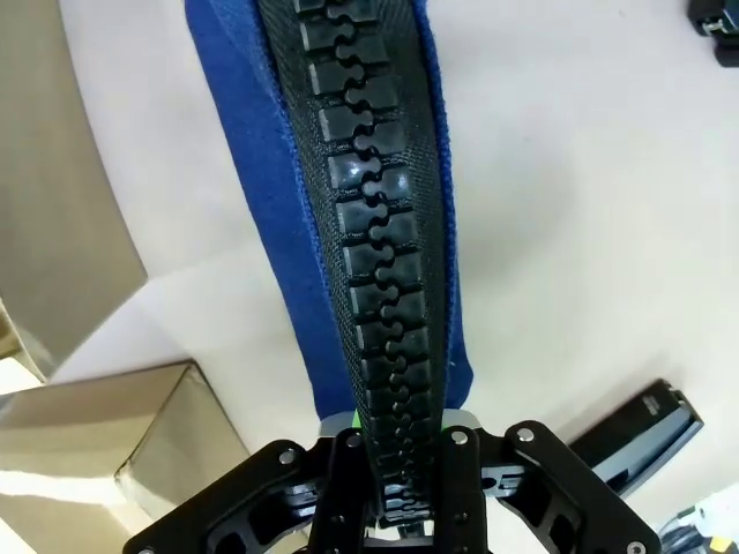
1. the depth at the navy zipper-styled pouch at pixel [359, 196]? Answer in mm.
67 mm
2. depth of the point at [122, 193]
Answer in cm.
16.6 cm
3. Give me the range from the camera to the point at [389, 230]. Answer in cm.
7.0 cm
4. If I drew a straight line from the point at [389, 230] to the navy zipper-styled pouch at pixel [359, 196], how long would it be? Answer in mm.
8 mm
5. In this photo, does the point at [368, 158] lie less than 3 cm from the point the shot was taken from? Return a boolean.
false
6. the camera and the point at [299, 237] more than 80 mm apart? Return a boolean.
true
